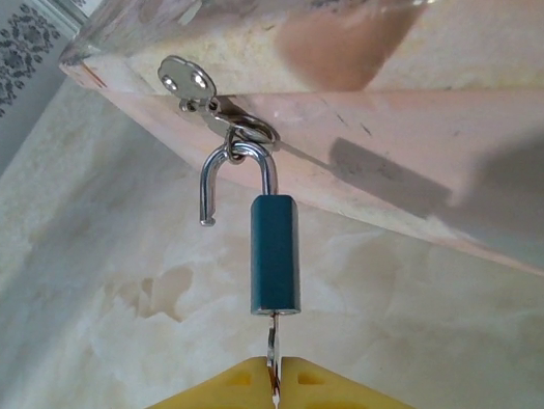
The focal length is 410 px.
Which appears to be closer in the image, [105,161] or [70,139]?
[105,161]

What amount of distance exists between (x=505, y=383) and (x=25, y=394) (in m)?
0.244

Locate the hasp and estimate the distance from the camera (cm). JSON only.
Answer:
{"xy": [239, 132], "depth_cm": 10.7}

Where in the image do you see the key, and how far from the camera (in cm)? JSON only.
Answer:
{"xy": [274, 352], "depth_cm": 8.8}

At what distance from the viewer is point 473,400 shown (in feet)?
0.308

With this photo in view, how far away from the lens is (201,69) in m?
0.094

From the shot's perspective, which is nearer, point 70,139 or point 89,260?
point 89,260

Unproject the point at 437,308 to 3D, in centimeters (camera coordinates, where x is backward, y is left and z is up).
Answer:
(-11.1, -4.6, -2.9)

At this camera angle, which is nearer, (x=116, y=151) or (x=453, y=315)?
(x=453, y=315)

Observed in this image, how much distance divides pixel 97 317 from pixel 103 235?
6.7 cm

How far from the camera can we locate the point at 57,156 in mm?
452

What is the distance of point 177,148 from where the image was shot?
0.209 metres

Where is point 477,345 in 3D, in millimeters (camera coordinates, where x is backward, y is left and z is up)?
(-100, -52, -35)

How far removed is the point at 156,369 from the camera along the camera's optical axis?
0.550ft

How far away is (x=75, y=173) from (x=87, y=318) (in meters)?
0.195

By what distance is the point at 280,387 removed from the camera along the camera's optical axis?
0.075 metres

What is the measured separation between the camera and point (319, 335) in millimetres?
129

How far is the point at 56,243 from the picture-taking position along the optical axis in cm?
31.5

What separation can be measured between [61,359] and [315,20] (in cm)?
23.0
